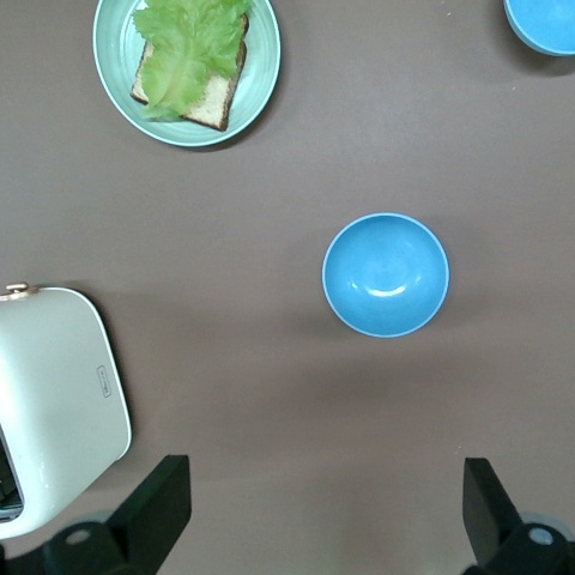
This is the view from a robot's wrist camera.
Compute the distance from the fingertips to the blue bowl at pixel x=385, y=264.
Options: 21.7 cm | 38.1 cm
38.1 cm

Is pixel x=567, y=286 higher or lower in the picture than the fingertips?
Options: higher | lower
higher

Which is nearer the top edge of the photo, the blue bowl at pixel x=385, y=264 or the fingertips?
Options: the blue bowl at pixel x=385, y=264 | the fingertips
the blue bowl at pixel x=385, y=264

